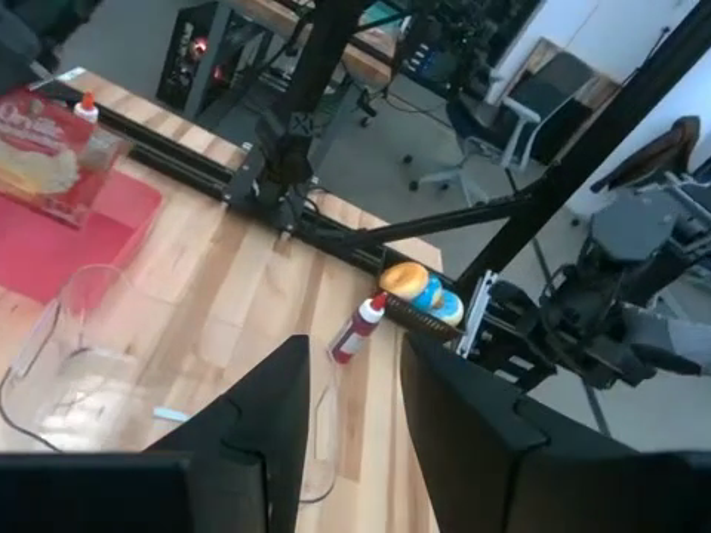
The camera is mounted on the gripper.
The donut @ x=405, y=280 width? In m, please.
0.062
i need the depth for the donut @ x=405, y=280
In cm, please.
71.3
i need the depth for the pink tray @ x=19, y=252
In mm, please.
528
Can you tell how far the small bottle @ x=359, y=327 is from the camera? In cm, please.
59.1
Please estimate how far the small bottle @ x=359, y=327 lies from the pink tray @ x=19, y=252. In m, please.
0.397
